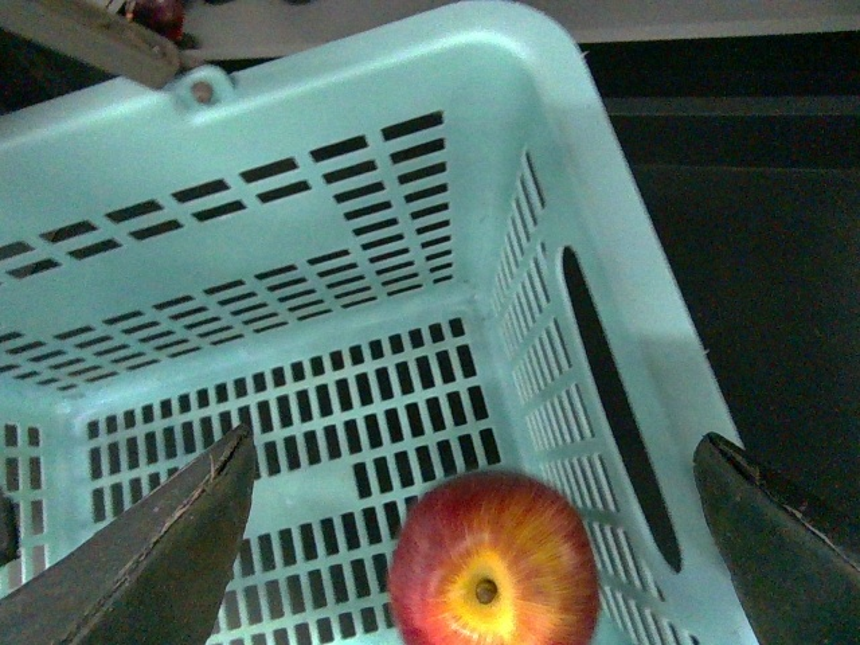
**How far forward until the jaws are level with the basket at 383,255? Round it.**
0.21 m ahead.

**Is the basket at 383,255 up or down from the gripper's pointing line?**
Move down.

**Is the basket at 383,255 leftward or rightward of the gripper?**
Left, no doubt.

